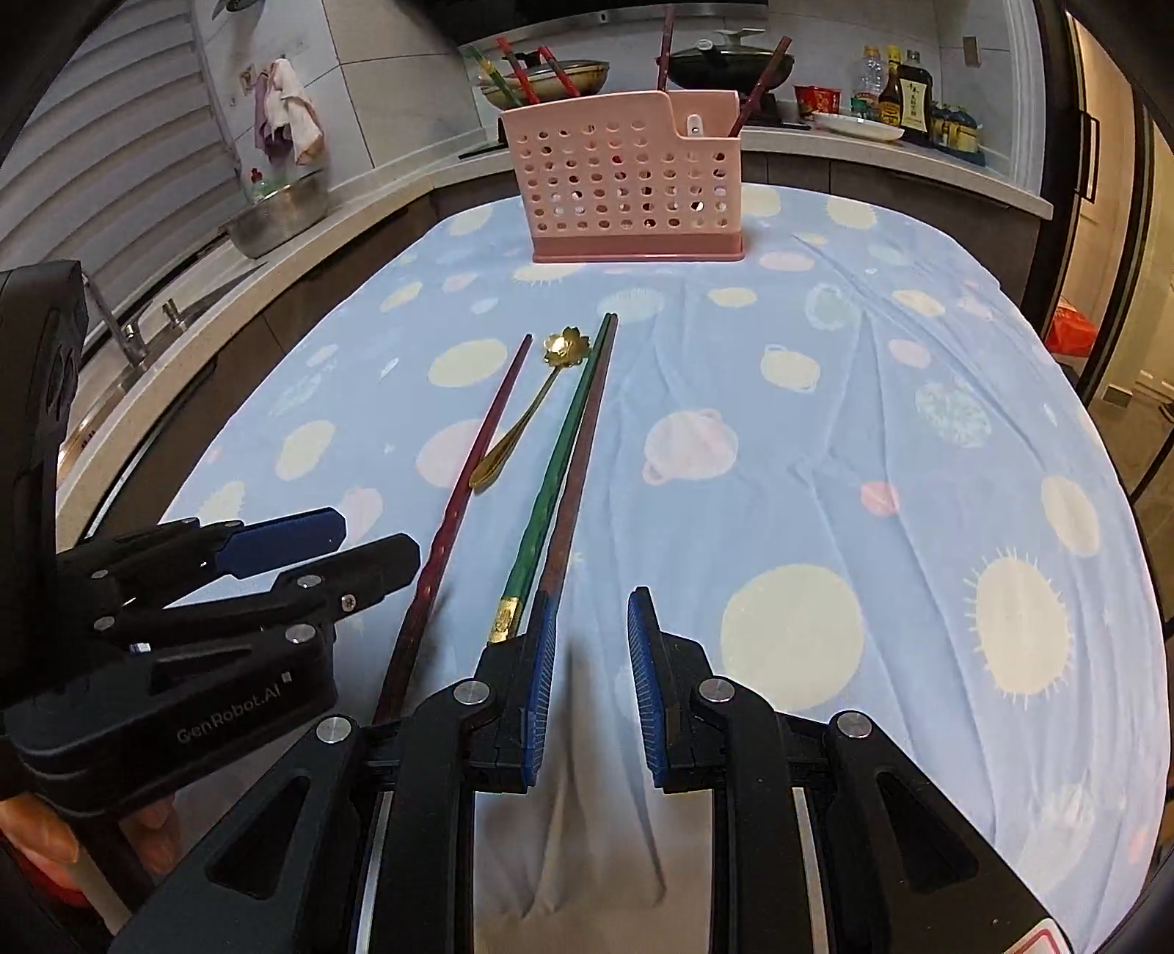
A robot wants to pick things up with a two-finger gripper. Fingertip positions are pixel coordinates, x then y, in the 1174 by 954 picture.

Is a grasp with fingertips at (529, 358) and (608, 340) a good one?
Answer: Yes

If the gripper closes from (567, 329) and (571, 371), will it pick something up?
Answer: No

